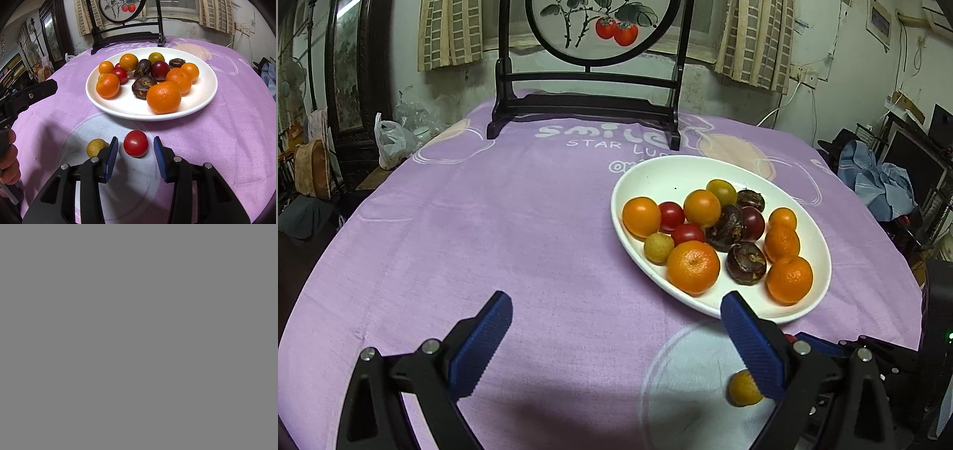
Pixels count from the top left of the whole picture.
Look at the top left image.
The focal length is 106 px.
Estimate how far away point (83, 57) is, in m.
0.431
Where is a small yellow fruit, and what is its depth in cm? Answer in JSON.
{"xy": [96, 147], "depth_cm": 11.0}
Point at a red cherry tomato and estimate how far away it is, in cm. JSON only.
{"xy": [135, 146], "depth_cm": 10.6}
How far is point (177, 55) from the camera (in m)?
0.236
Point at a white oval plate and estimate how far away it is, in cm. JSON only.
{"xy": [203, 103], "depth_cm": 10.7}
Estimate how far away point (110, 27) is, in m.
0.883
